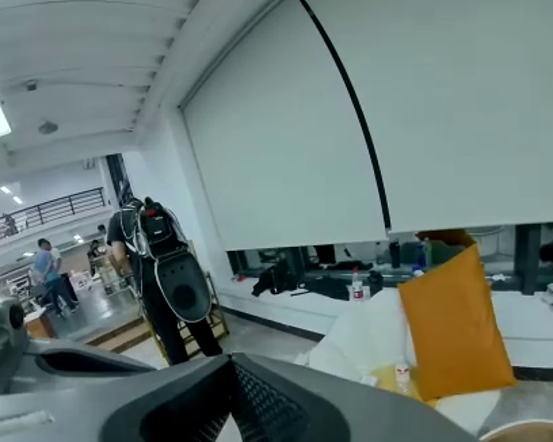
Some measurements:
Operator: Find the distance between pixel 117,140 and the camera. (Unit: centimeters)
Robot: approx. 241.5 cm
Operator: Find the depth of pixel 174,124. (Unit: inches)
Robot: approx. 84.5 in
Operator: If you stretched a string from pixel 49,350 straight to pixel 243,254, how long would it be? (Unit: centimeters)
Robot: approx. 251.3 cm
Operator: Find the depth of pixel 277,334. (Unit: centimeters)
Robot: approx. 172.6 cm
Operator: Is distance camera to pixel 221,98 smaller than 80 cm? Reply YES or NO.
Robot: NO
